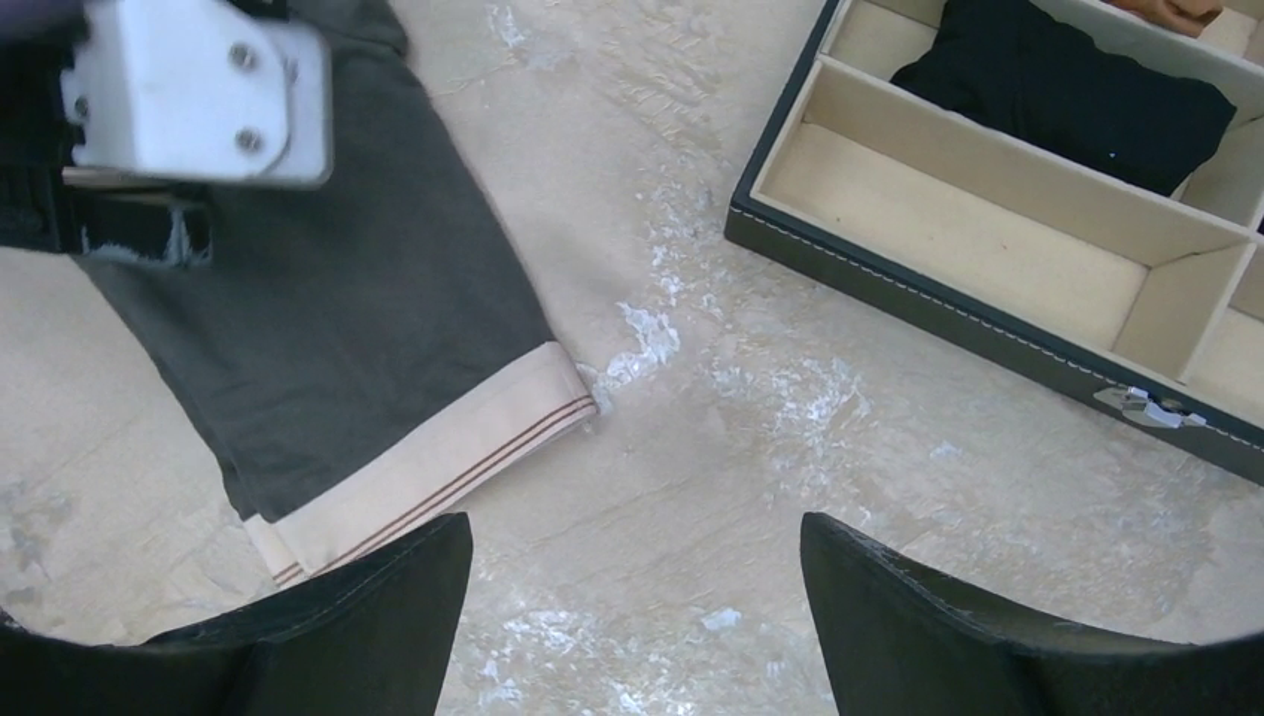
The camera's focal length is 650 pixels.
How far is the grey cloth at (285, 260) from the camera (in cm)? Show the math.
True size ≈ 17.1 cm
Edges: (146, 349), (455, 152)
Size in the image = √((455 − 146)² + (349 − 152)²) = 366 px
Distance = focal length × true size / size in the image = 650 × 17.1 / 366 = 30.4 cm
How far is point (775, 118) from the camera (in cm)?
24.1
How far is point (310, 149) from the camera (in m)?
0.17
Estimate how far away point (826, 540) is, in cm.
12.6
